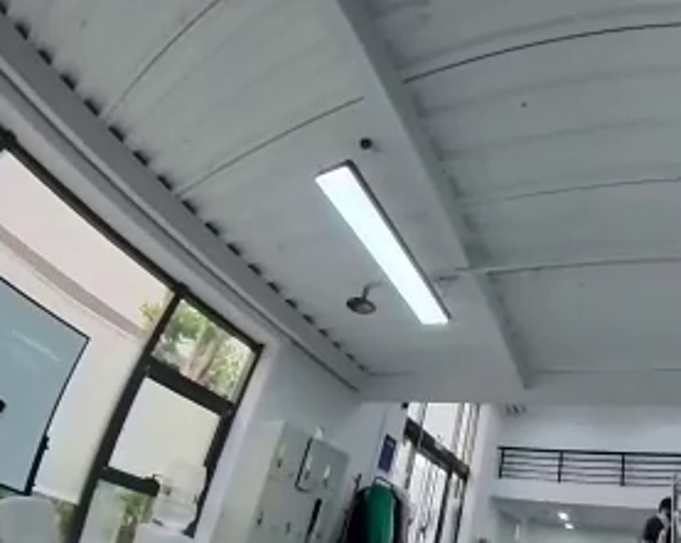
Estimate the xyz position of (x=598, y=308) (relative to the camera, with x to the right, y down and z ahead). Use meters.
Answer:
(1.722, 0.165, 2.130)

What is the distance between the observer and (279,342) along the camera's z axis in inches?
136.52

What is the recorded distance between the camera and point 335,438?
3.707 metres

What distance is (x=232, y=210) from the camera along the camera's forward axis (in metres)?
2.741

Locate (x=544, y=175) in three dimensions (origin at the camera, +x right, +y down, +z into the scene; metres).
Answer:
(0.957, -0.522, 1.688)

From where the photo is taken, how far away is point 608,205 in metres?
1.623

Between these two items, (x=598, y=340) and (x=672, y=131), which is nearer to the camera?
(x=672, y=131)

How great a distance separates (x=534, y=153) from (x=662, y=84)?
25.18 inches

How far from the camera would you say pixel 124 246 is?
2.836m

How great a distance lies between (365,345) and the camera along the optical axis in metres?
3.668

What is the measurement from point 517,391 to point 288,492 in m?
2.201

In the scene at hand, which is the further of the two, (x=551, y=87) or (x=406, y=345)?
(x=406, y=345)

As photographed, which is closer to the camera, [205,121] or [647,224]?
[647,224]

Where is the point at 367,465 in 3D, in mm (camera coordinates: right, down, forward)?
(232, 2246, 3974)

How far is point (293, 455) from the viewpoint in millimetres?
2709

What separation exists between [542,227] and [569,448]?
11.834ft

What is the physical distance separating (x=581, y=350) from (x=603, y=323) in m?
0.407

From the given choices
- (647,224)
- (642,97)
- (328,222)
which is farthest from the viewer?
(328,222)

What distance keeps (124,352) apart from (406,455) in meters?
3.522

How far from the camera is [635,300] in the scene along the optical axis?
194.3 centimetres

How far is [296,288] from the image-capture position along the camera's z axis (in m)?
3.256

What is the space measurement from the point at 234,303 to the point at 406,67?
2.260m

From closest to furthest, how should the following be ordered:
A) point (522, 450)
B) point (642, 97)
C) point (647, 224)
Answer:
point (642, 97) < point (647, 224) < point (522, 450)
